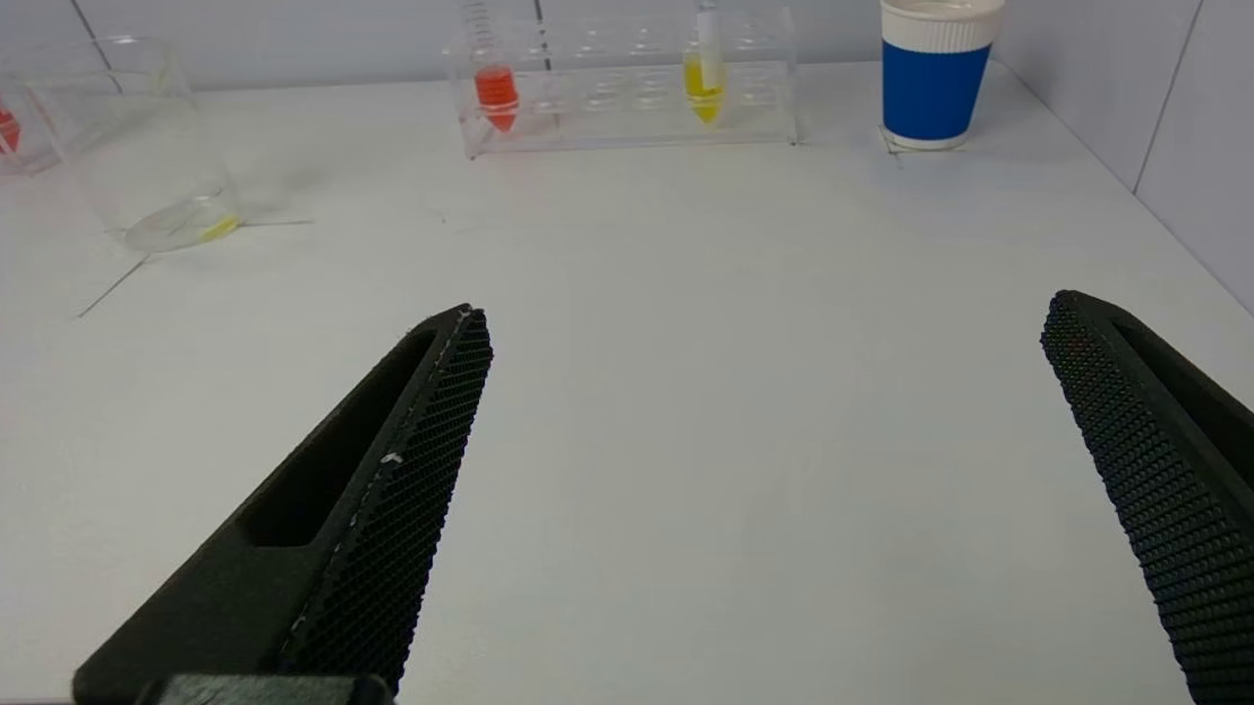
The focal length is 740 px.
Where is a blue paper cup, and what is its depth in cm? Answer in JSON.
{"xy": [938, 17], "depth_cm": 44.0}
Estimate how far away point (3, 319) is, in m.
0.389
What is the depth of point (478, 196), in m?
0.477
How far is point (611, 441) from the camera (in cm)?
30.1
